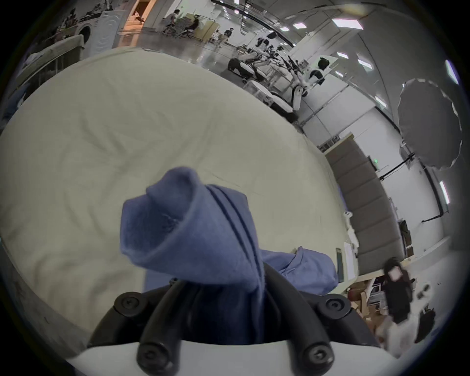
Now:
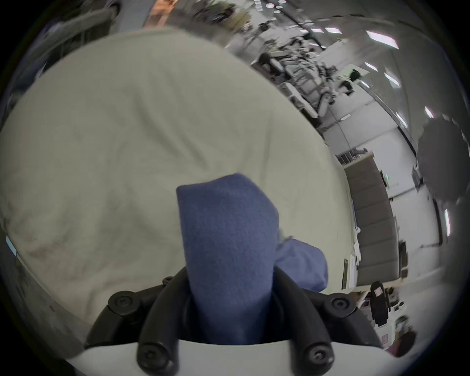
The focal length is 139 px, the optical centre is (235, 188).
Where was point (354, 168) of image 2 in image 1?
[335, 151]
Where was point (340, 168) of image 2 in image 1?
[319, 154]
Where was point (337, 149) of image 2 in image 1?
[318, 139]
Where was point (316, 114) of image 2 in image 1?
[291, 109]
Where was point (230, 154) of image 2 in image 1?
[155, 139]
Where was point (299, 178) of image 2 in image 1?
[255, 161]
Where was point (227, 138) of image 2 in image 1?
[156, 126]
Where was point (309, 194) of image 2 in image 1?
[272, 177]
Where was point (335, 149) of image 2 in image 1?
[316, 140]
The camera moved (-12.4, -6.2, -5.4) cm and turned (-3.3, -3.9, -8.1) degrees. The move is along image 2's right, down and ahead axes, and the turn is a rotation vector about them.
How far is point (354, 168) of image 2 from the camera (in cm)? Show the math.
Same point in image 1: (335, 151)
Lens distortion: too large to triangulate
Depth ≈ 103.6 cm
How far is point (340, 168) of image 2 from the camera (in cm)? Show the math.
Same point in image 1: (319, 154)
Lens distortion: too large to triangulate
Depth ≈ 105.8 cm
